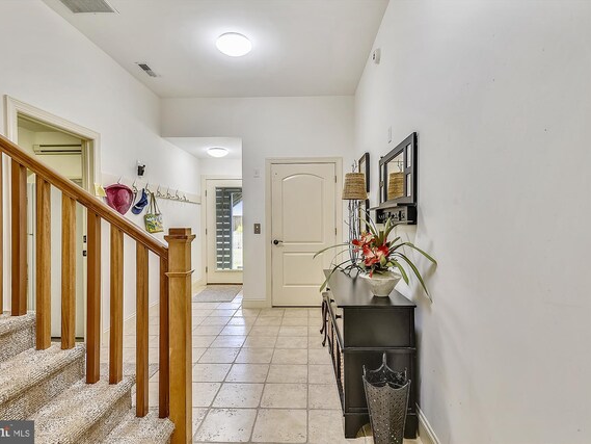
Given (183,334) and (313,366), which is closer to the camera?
(183,334)

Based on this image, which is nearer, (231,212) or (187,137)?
(187,137)

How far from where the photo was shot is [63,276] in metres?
1.55

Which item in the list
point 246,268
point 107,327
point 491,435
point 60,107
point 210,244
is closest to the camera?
point 491,435

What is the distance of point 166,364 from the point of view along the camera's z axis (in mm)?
1569

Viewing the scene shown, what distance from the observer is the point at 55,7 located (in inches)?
94.6

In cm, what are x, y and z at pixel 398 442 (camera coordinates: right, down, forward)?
(50, 108, 159)

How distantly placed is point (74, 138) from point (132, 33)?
3.57ft

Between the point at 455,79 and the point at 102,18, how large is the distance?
2.69m

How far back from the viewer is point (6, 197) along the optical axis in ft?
6.81

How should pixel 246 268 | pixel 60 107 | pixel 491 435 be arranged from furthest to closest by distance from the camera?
pixel 246 268
pixel 60 107
pixel 491 435

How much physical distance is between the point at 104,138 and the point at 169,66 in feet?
3.28

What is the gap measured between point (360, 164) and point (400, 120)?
1.49 m

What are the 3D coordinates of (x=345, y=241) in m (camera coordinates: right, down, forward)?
(0.64, 0.25, 4.19)

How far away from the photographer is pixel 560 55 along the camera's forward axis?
80cm

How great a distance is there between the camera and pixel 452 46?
137cm

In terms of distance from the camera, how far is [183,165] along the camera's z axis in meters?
5.05

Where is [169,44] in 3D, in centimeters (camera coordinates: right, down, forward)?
(-113, -159, 291)

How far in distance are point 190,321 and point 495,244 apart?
1355 mm

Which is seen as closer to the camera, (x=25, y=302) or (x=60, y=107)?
(x=25, y=302)

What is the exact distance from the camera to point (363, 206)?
344 centimetres

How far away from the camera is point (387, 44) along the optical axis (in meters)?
2.44

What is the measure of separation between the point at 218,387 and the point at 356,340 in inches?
46.3
